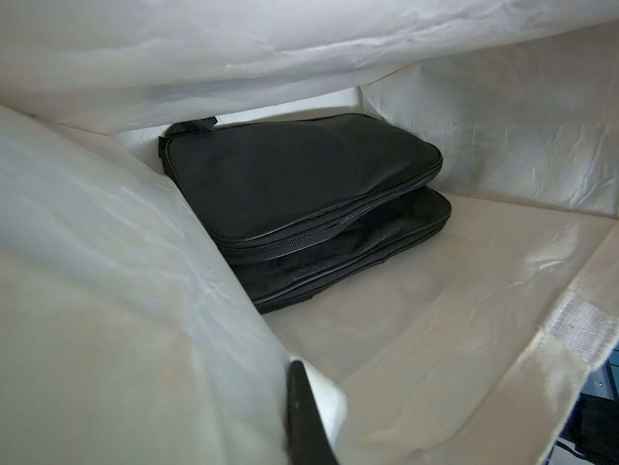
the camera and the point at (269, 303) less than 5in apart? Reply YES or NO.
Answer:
NO
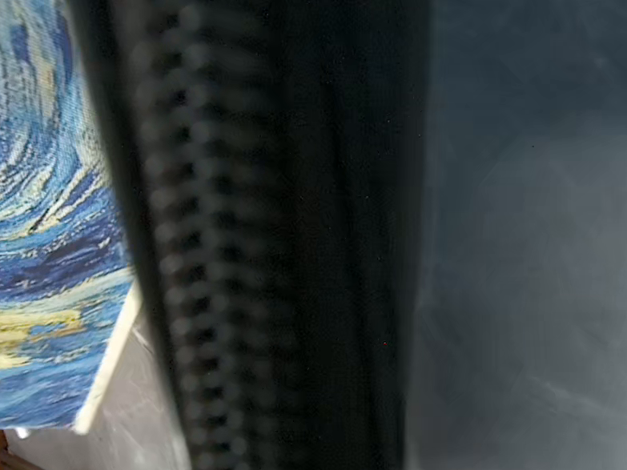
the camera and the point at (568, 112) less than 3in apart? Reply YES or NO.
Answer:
NO
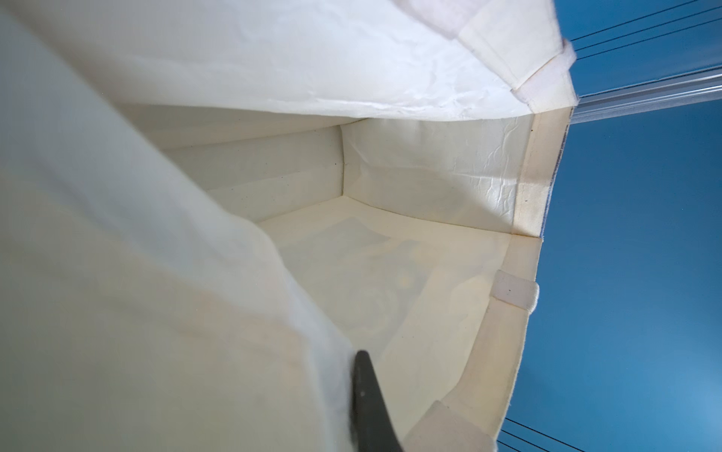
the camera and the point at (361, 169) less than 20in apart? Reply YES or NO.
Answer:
YES
